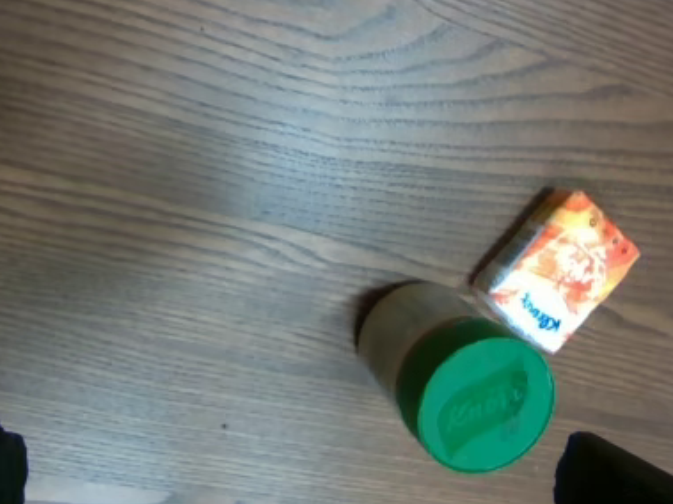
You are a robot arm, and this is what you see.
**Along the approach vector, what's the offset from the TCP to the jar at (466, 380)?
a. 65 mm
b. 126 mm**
b.

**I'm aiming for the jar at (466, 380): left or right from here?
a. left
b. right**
b.

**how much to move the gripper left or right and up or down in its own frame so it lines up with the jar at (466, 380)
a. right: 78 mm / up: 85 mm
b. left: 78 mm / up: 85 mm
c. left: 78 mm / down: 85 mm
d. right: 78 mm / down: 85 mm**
d.

